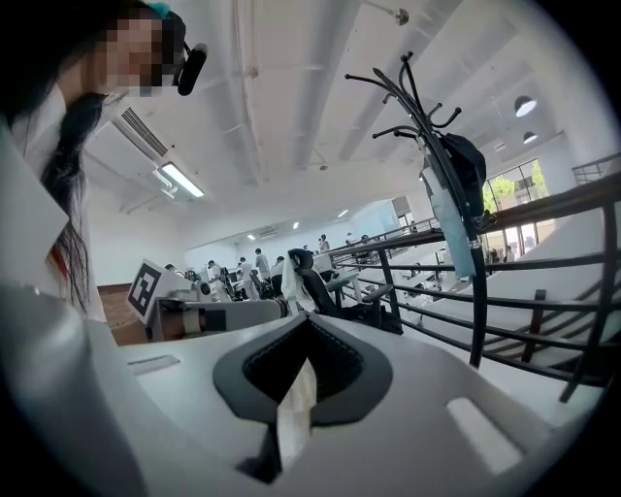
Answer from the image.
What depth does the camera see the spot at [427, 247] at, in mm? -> about 4300 mm
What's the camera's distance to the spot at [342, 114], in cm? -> about 238.2 cm
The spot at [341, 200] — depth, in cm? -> about 414.4 cm
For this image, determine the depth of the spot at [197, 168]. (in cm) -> about 241.3 cm
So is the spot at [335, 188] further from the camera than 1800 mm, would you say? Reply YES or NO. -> YES
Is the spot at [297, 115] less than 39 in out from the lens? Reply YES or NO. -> NO
